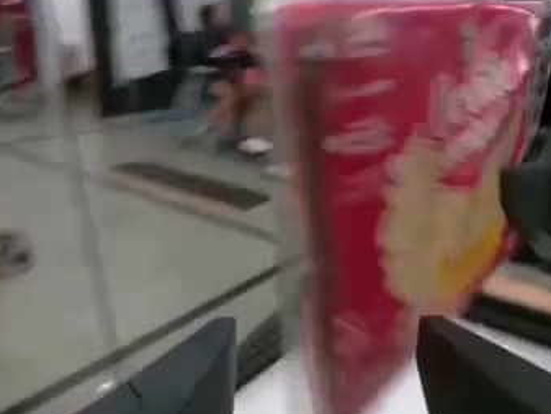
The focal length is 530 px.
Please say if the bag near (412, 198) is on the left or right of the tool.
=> Right
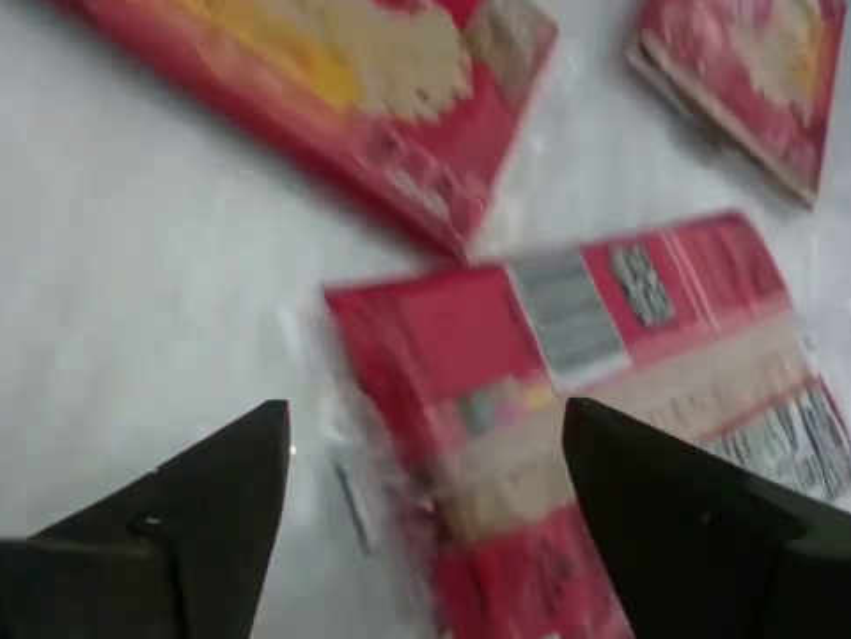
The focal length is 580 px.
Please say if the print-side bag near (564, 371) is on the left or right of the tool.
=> Right
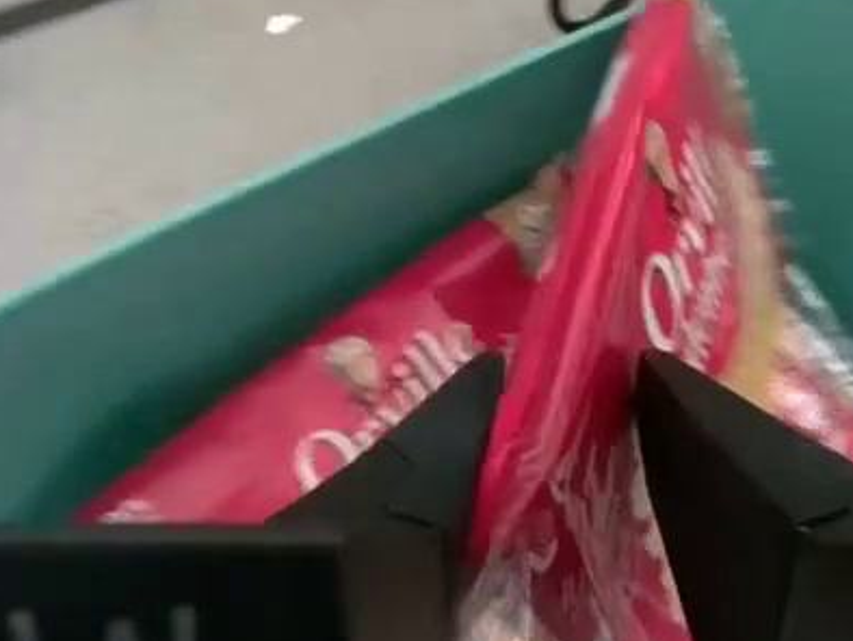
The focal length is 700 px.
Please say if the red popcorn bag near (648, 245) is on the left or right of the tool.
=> Right
